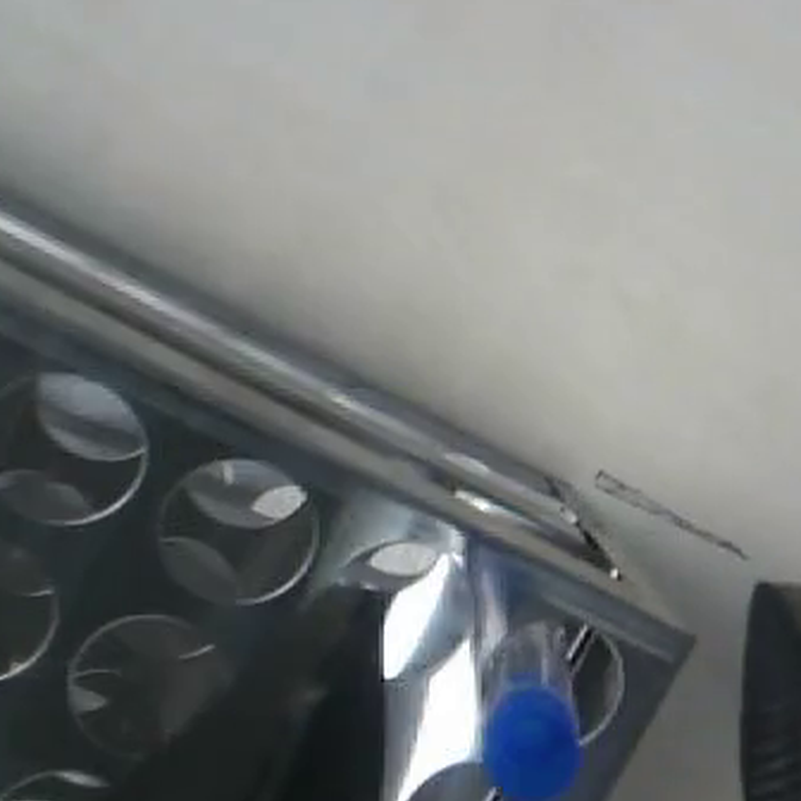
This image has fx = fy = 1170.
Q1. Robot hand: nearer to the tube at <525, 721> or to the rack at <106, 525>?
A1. the tube

